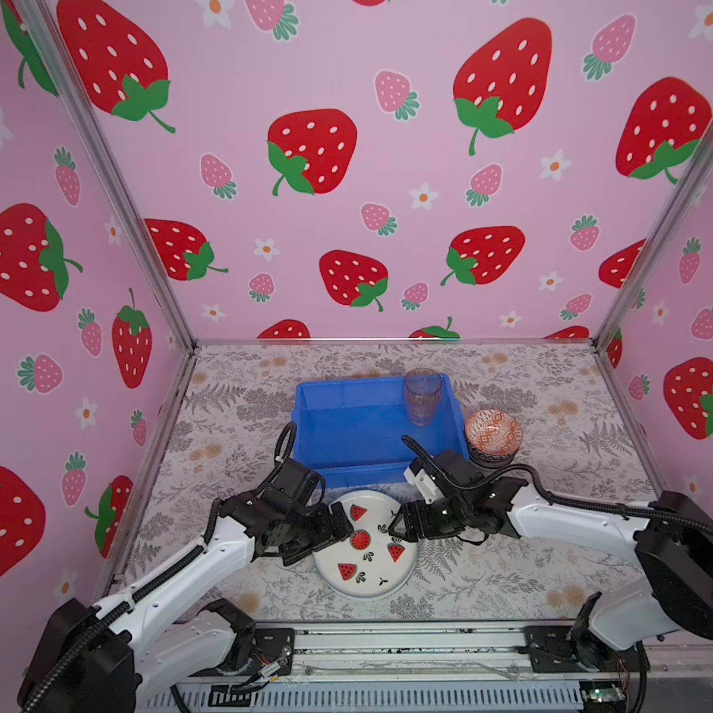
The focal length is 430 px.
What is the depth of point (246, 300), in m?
1.17
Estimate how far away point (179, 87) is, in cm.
79.8
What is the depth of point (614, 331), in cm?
122.3
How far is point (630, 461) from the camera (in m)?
1.00
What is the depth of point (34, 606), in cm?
42.5
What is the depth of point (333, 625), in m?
0.79
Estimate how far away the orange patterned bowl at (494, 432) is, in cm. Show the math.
Real size ≈ 11.9 cm
Edge pixels: (466, 432), (523, 432)
Size in pixels = 523 - 466 = 57 px
Depth = focal length * real size / size in pixels = 430 * 11.9 / 57 = 89.8 cm
